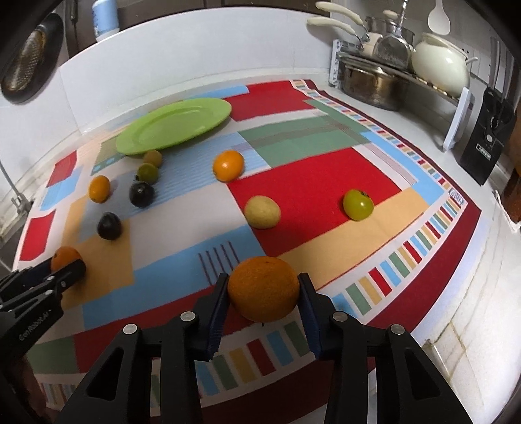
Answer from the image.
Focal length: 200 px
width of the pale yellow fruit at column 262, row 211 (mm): 31
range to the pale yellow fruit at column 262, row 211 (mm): 158
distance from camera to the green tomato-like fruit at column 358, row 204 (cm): 16.1
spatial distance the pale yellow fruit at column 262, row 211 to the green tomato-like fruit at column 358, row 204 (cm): 8.4
